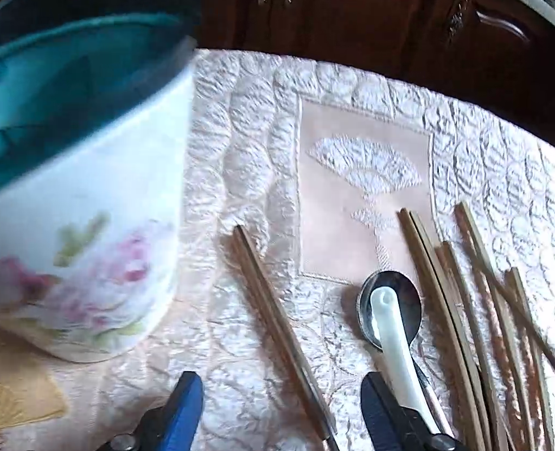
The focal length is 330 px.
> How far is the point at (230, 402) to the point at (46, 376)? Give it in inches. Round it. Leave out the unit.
4
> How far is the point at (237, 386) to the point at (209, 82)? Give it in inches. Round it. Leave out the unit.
8
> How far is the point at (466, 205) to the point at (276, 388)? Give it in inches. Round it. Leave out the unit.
8
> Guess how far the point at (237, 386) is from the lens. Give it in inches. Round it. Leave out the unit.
6
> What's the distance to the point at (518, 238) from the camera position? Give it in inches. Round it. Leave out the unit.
9
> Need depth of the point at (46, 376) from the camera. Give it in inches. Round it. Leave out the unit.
5
